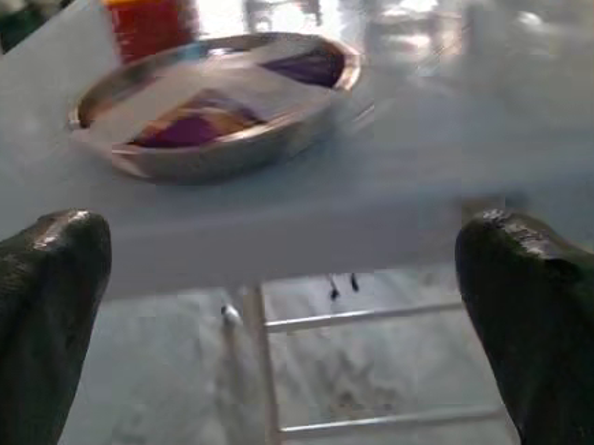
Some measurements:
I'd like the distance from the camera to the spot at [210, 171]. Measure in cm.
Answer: 27.8 centimeters
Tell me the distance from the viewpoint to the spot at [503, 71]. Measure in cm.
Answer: 35.6 centimeters
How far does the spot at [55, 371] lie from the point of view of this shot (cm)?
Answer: 7.2 centimeters
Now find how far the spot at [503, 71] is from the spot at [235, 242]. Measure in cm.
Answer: 20.9 centimeters
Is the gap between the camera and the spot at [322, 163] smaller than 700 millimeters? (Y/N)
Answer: Y
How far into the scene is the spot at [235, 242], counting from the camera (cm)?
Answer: 26.3 centimeters
